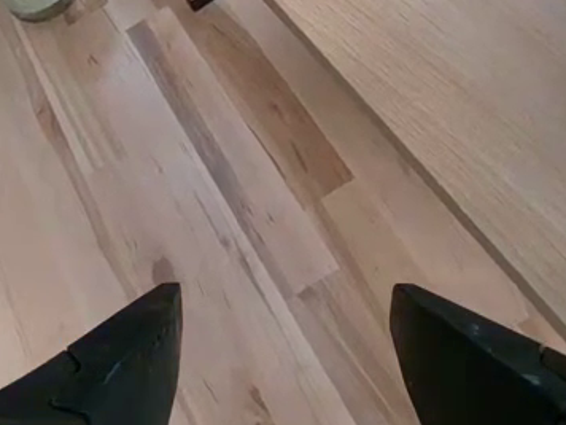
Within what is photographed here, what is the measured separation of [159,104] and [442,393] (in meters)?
0.375

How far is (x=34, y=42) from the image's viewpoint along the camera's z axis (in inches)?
18.12

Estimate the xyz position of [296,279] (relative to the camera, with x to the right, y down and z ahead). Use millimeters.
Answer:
(9, 46, 356)

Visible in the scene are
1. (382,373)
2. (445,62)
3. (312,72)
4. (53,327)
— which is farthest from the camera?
(312,72)

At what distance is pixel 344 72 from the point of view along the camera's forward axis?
234 millimetres

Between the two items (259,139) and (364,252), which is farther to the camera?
(259,139)

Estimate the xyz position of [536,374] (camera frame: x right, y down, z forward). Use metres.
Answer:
(0.032, 0.021, 0.068)

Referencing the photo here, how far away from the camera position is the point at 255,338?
346 mm

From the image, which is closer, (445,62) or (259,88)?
(445,62)

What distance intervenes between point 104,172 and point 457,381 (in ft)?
1.209

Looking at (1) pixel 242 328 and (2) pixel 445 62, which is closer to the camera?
(2) pixel 445 62

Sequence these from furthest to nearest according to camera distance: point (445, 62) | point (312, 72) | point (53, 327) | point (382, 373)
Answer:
point (312, 72) > point (53, 327) > point (382, 373) > point (445, 62)

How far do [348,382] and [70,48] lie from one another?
0.367 m

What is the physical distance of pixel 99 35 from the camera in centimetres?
45.2

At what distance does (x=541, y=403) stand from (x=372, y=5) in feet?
0.711

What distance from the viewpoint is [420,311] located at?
0.303 feet

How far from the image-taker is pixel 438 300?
98 mm

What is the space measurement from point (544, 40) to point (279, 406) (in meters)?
0.250

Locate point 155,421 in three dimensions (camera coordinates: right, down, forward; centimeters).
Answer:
(-2.1, 3.4, 8.2)

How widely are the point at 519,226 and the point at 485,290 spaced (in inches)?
5.83

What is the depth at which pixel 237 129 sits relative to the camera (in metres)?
0.400

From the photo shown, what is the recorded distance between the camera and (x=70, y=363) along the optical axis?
67mm

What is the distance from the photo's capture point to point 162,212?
1.265 ft
